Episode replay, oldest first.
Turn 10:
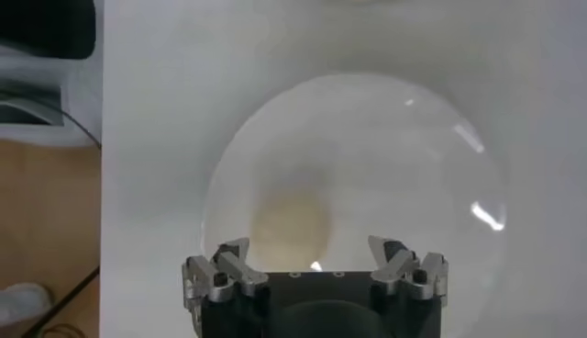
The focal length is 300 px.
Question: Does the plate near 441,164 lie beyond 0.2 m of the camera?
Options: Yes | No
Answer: Yes

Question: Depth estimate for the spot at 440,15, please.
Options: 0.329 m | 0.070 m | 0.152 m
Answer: 0.329 m

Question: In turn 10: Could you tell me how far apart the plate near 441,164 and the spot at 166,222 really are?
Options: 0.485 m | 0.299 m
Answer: 0.299 m

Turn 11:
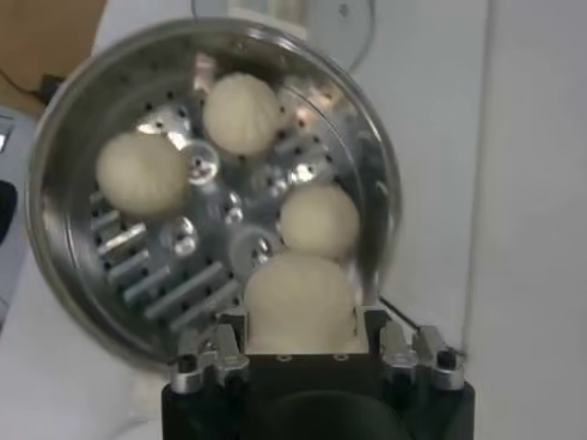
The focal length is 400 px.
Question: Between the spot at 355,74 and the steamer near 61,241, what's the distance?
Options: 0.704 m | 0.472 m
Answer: 0.472 m

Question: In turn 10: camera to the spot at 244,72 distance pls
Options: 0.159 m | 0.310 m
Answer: 0.310 m

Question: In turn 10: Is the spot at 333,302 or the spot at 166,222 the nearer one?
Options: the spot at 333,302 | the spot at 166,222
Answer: the spot at 333,302

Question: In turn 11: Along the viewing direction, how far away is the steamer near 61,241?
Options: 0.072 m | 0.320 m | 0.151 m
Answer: 0.320 m

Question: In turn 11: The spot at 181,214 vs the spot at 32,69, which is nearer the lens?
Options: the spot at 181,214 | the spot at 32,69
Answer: the spot at 181,214

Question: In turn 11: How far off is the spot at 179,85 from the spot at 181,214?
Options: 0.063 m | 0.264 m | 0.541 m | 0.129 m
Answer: 0.129 m

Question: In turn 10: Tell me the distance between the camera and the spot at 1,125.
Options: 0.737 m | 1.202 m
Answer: 0.737 m

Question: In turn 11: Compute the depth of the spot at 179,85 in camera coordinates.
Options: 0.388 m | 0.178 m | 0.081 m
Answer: 0.388 m

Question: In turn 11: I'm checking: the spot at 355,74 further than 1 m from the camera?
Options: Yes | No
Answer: No

